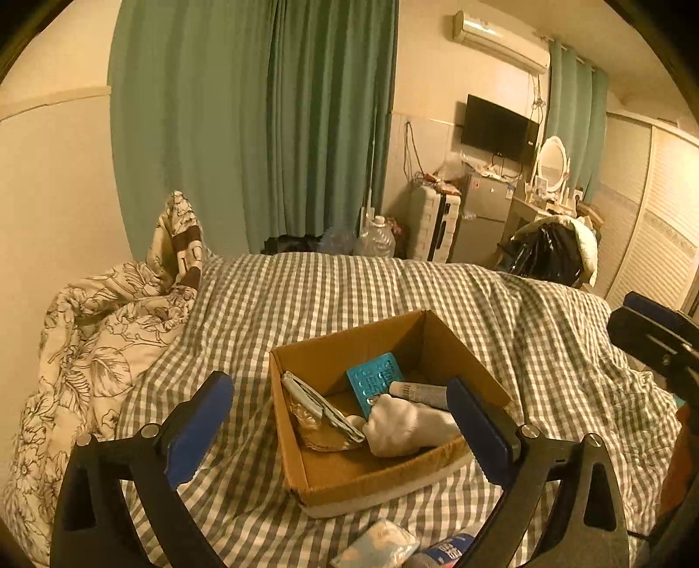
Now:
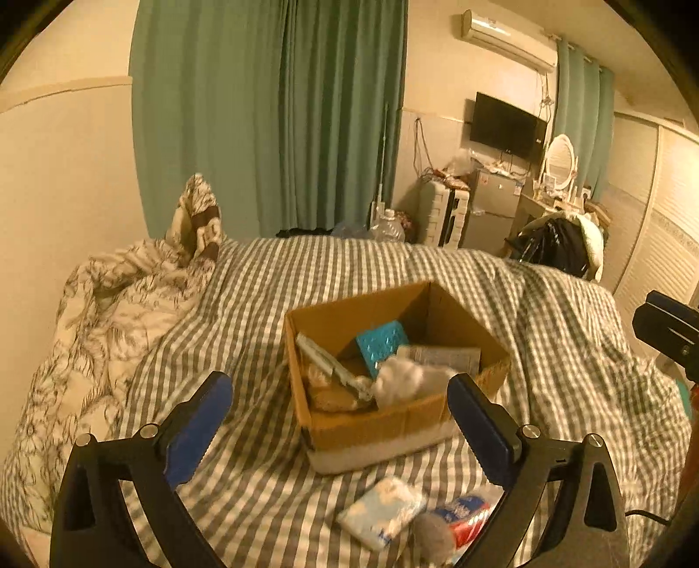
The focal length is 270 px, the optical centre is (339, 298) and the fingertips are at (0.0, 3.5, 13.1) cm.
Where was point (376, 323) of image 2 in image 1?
[368, 356]
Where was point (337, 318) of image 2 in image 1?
[325, 353]
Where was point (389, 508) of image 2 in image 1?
[382, 553]
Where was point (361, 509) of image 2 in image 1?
[354, 555]
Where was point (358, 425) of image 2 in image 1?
[350, 485]
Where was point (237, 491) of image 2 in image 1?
[232, 537]
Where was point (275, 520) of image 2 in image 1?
[271, 564]
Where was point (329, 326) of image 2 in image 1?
[318, 362]
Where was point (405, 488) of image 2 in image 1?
[398, 532]
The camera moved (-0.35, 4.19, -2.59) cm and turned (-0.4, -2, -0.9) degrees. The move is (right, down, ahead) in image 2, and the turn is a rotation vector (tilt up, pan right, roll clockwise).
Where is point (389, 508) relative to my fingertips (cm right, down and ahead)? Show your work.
Match in image 1: (382, 553)
Lens distortion: too large to triangulate
Depth: about 18.6 cm
Right of the camera: about 4.5 cm
Down from the camera: about 19.0 cm
Offset = (right, down, depth) - fingertips = (4.5, 19.0, 18.6) - (0.0, 3.5, 13.1) = (4.5, 15.5, 5.5) cm
Would the fingertips close on that exact spot? no
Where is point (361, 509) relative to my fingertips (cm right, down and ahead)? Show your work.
Match in image 1: (354, 555)
Lens distortion: too large to triangulate
Depth: about 18.6 cm
Right of the camera: about 2.0 cm
Down from the camera: about 18.8 cm
Offset = (right, down, depth) - fingertips = (2.0, 18.8, 18.6) - (0.0, 3.5, 13.1) = (2.0, 15.3, 5.5) cm
Would the fingertips close on that exact spot? no
